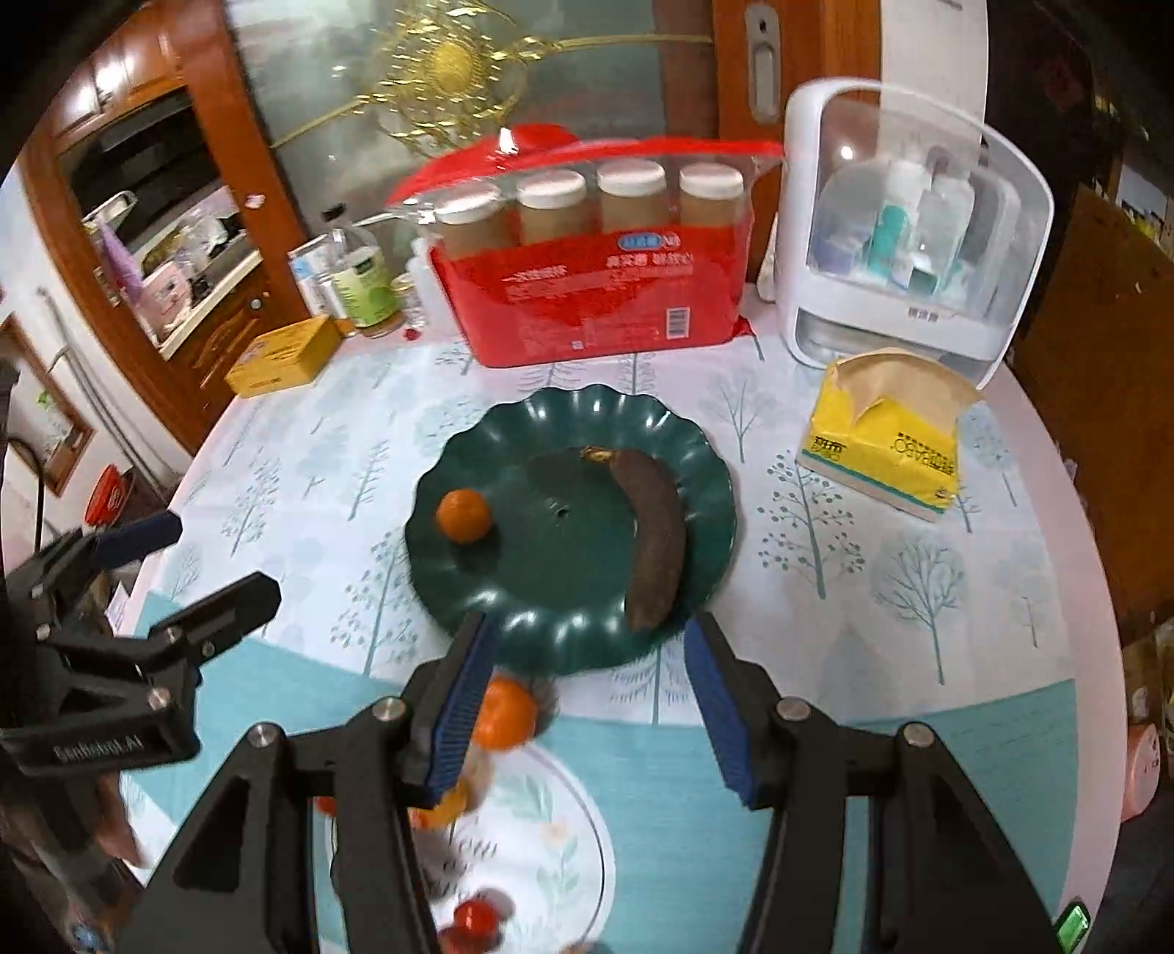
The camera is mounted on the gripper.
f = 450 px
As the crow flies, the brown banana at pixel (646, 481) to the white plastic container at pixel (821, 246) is 26.2 cm.
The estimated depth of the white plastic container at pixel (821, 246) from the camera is 30.3 cm.
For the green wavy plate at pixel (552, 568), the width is 23.9 cm.
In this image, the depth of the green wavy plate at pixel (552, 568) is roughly 31.3 cm.
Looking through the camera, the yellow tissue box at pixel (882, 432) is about 28.1 cm away.
